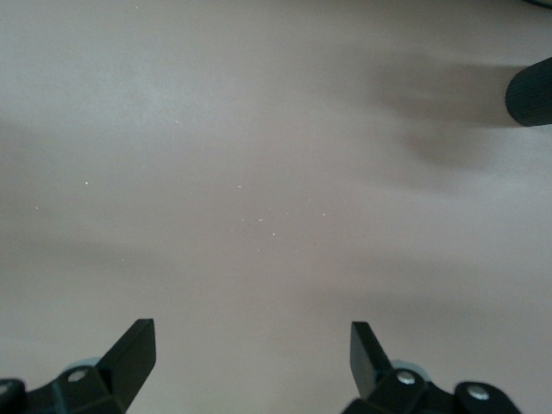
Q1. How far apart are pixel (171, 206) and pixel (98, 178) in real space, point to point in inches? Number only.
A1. 5.2

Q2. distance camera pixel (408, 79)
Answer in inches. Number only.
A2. 21.0

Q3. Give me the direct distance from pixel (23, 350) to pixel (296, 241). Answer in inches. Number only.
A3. 21.8

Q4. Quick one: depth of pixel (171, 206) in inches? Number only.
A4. 22.6

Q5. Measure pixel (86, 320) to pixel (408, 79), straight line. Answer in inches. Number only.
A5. 27.7

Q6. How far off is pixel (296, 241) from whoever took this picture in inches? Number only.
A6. 22.8

